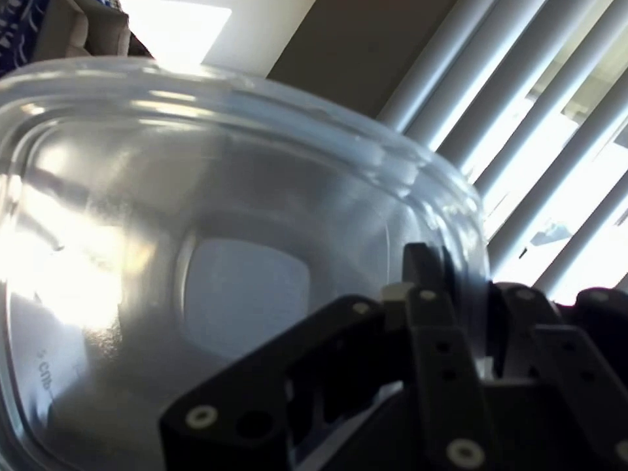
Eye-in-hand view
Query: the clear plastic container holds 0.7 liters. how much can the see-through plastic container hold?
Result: it holds 0.7 liters.
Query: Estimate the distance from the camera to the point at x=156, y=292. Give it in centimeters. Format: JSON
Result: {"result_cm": 22}
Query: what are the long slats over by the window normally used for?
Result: they're used to block or let in sunlight and give some privacy.
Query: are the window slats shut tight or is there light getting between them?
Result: they're partly open, with bright light coming through the gaps.
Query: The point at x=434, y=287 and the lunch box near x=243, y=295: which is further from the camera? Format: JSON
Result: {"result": "lunch box near x=243, y=295"}
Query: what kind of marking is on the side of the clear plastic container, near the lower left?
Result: small faint raised lettering
